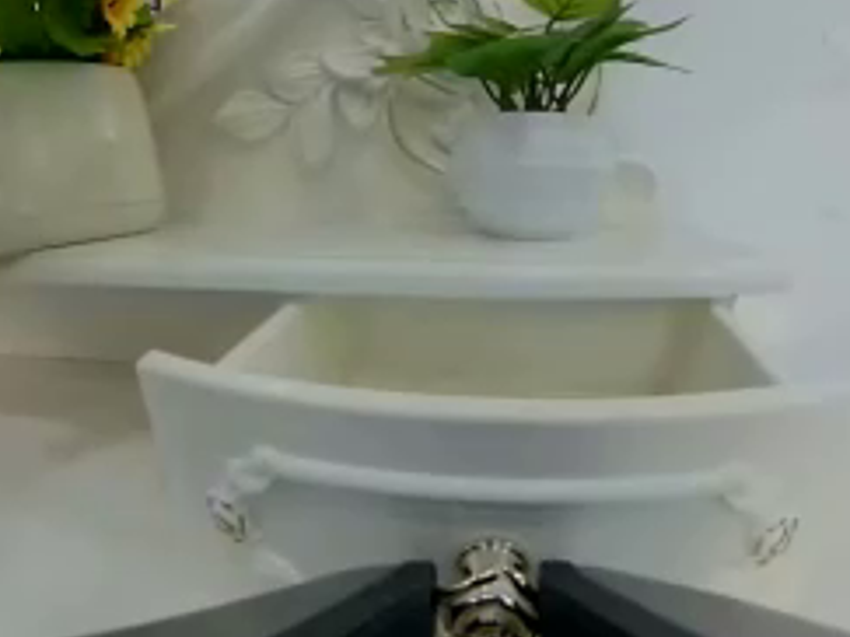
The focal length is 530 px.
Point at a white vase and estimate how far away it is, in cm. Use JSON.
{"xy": [529, 176], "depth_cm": 16.9}
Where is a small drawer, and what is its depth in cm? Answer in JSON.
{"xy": [365, 432], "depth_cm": 10.6}
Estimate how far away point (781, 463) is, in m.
0.106
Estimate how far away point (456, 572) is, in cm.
10.6
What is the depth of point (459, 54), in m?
0.159
